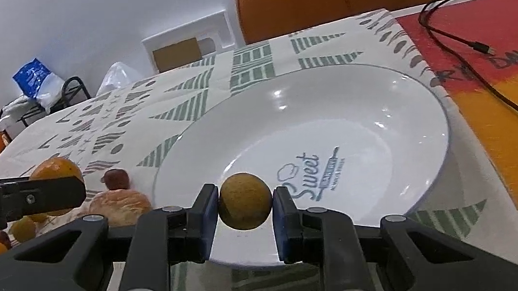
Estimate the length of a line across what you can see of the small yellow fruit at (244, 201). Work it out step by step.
True span ≈ 2.1 cm
Endpoints: (242, 230), (247, 173)
Span in pixels = √((247 − 242)² + (230 − 173)²) = 57 px
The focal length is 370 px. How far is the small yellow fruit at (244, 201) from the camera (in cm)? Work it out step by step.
Depth = focal length × true span ÷ span in pixels = 370 × 2.1 ÷ 57 = 13.6 cm
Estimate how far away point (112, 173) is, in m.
0.328
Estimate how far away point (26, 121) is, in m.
2.060
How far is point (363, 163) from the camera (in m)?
0.247
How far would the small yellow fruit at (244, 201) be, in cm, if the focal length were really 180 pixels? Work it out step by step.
Depth = focal length × true span ÷ span in pixels = 180 × 2.1 ÷ 57 = 6.6 cm
